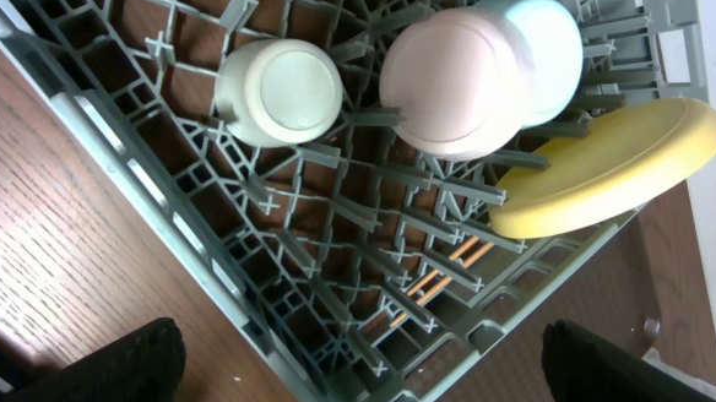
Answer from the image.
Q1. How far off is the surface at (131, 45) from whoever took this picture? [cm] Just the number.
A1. 27.8

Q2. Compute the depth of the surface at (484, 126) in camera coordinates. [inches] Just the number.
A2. 11.1

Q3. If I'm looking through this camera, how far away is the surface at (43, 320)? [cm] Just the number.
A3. 29.2

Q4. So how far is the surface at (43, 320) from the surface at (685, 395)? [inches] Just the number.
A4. 14.6

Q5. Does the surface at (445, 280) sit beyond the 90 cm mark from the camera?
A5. No

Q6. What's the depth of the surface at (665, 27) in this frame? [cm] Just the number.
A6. 40.0

